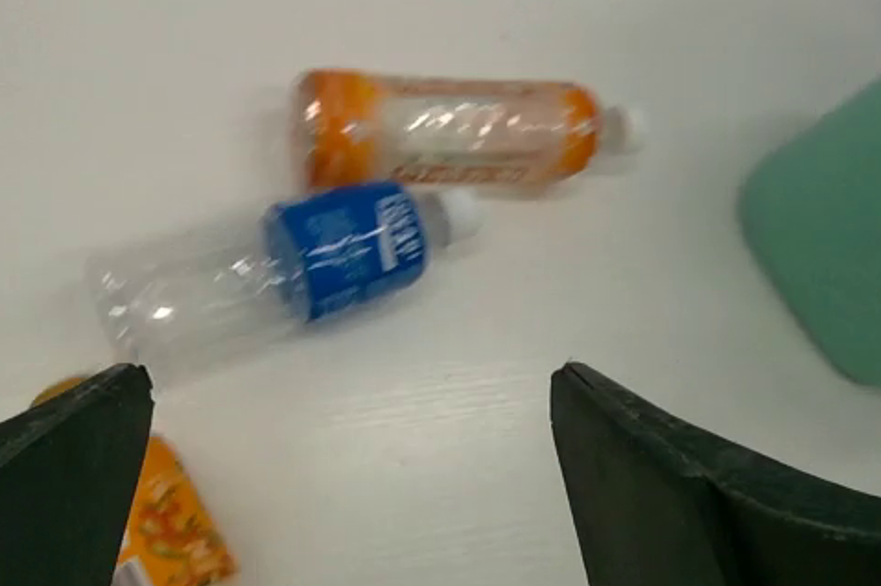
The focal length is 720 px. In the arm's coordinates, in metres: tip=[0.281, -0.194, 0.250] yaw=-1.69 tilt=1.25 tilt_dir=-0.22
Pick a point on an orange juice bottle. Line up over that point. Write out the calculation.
Orange juice bottle: pixel (413, 131)
Where the gripper would land: (240, 487)
Offset right in the image ≈ 0.074 m
Offset up in the image ≈ 0.179 m
Image right, in the arm's axes = (cos(yaw), sin(yaw)) = (cos(-1.69), sin(-1.69)) = (-0.119, -0.993)
Image up, in the arm's axes = (-sin(yaw), cos(yaw)) = (0.993, -0.119)
Move = offset right * image right + offset up * image up = 0.074 * (-0.119, -0.993) + 0.179 * (0.993, -0.119) = (0.169, -0.095) m
Goal = tip + move = (0.281, -0.194) + (0.169, -0.095) = (0.450, -0.289) m
Length of the move = sqrt(0.169^2 + (-0.095)^2) = 0.194 m
Lined up before the move (within 0.02 m)? 0.194 >= 0.02, so no
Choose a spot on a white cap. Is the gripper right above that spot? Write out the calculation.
White cap: pixel (461, 207)
Where the gripper would land: (240, 487)
Offset right in the image ≈ 0.107 m
Offset up in the image ≈ 0.145 m
Image right, in the arm's axes = (cos(yaw), sin(yaw)) = (cos(-1.69), sin(-1.69)) = (-0.119, -0.993)
Image up, in the arm's axes = (-sin(yaw), cos(yaw)) = (0.993, -0.119)
Move = offset right * image right + offset up * image up = 0.107 * (-0.119, -0.993) + 0.145 * (0.993, -0.119) = (0.131, -0.124) m
Goal = tip + move = (0.281, -0.194) + (0.131, -0.124) = (0.412, -0.318) m
Length of the move = sqrt(0.131^2 + (-0.124)^2) = 0.180 m
Lined up (within 0.02 m)? 0.180 >= 0.02, so no
